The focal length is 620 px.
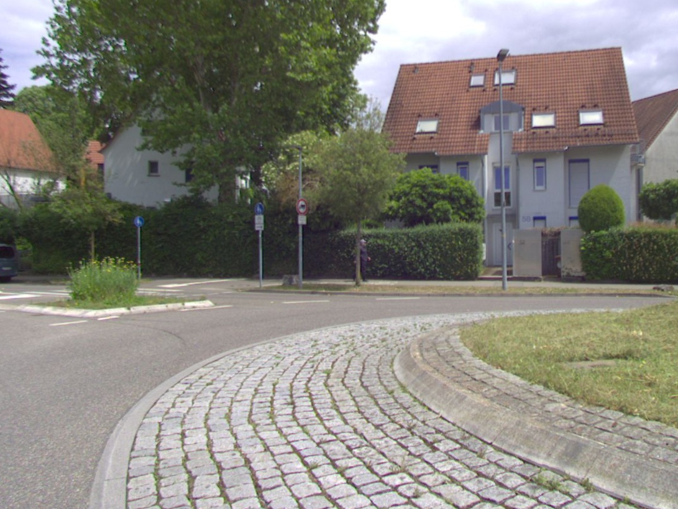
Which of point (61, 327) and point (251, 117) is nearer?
point (61, 327)

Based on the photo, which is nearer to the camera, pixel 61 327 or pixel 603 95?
pixel 61 327

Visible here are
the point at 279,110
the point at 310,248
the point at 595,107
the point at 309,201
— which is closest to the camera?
the point at 309,201

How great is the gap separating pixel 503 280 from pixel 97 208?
17.3 m

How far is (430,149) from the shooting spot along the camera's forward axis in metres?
30.4

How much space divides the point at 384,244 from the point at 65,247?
16.1m

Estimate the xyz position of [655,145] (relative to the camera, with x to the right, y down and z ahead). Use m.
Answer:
(23.31, -7.80, 43.33)

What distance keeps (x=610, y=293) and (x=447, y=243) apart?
7361 millimetres

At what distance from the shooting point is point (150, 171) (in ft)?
132

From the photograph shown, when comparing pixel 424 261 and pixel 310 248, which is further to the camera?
pixel 310 248

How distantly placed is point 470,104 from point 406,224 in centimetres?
715

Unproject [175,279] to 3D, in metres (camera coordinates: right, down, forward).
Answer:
(-7.60, 1.10, 30.20)

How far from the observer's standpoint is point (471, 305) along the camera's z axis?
56.0 ft

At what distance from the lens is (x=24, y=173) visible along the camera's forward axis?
160ft

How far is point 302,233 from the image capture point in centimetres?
2855

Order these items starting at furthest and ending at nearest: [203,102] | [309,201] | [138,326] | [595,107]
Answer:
[203,102] → [595,107] → [309,201] → [138,326]

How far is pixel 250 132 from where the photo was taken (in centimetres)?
3014

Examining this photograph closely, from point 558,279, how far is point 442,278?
16.1 ft

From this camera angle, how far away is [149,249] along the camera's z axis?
30562 millimetres

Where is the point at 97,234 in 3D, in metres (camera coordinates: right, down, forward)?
(-11.46, -0.94, 31.10)

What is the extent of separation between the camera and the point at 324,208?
89.6 ft

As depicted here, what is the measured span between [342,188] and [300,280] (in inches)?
159

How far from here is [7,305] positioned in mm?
18776
